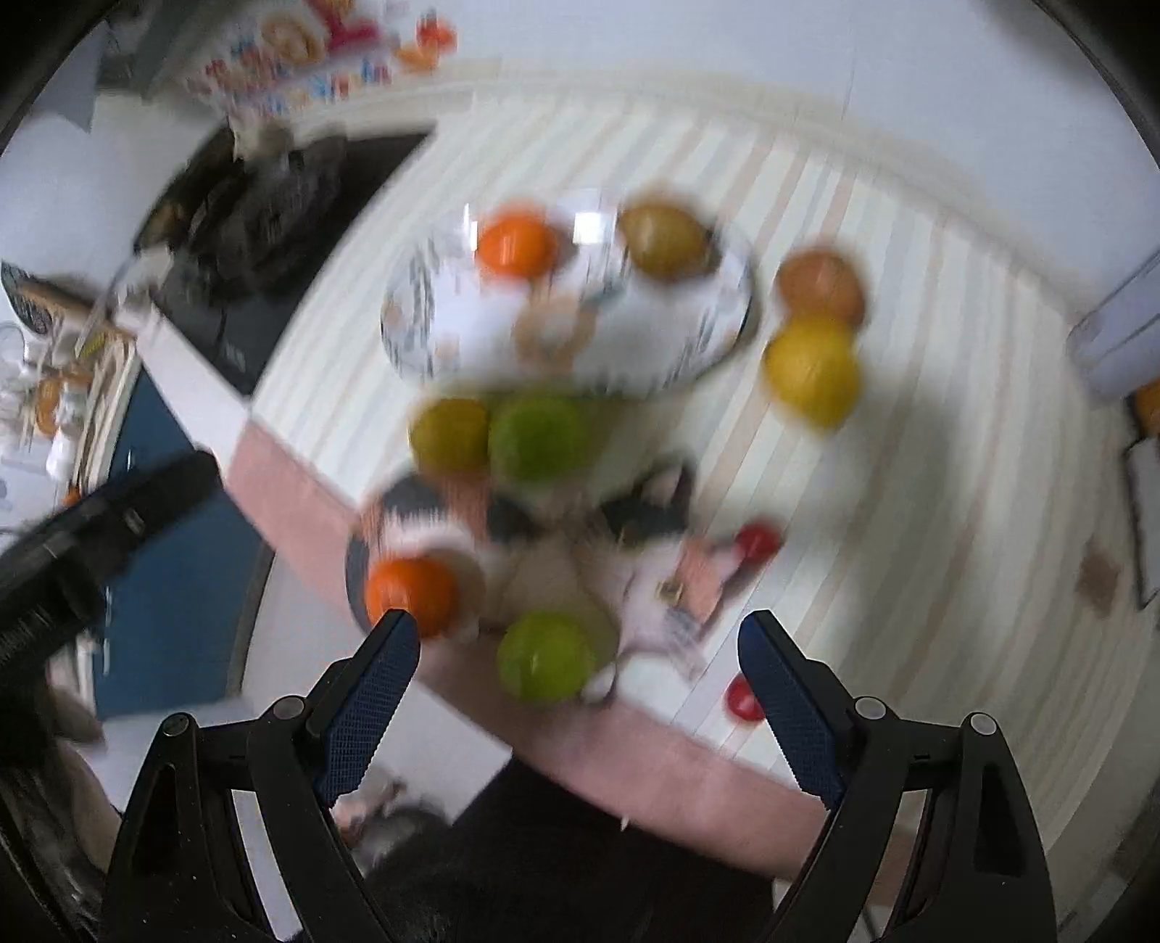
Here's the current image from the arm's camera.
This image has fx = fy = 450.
In reality, the green fruit at pixel x=545, y=659 is 55 millimetres wide.
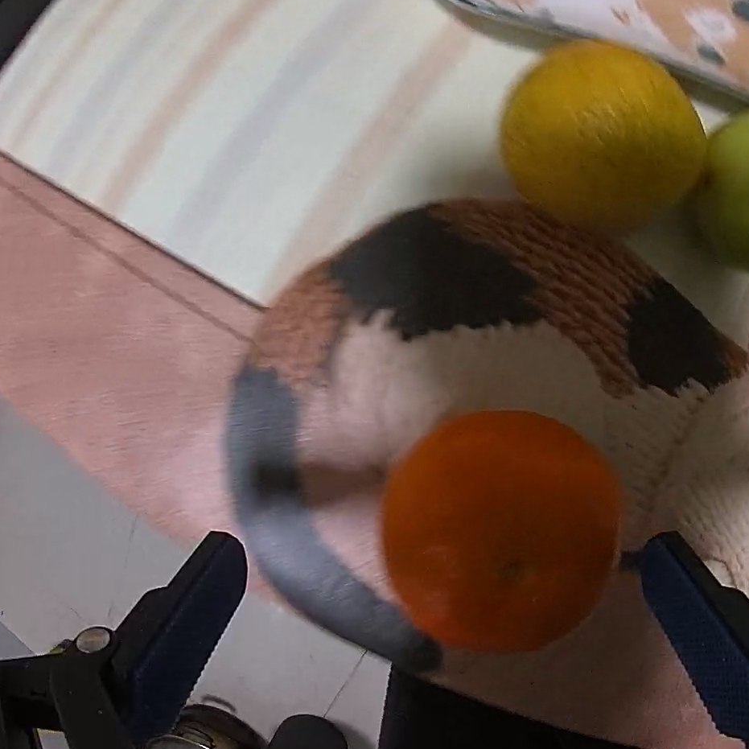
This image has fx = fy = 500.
In reality, the orange at pixel x=502, y=512 is 56 millimetres wide.
